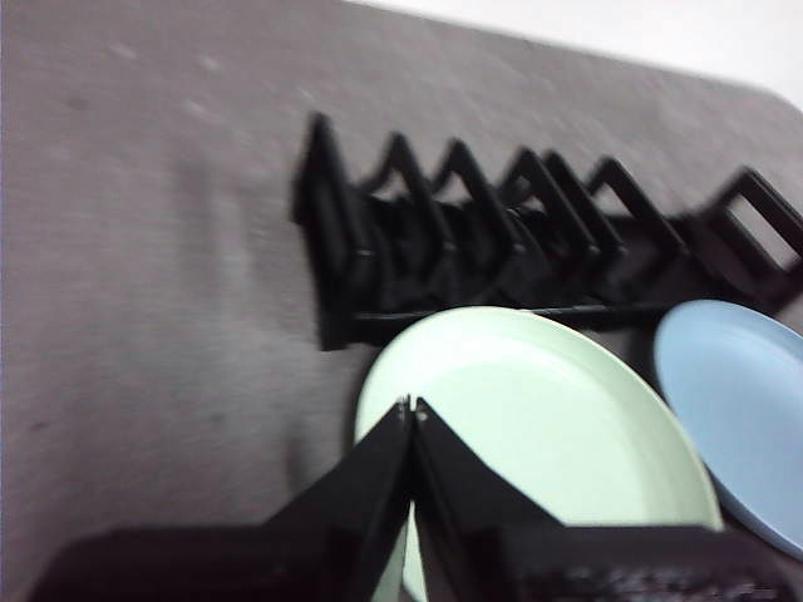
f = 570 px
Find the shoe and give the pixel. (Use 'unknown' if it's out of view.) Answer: unknown
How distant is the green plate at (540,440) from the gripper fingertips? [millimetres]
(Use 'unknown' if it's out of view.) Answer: 223 mm
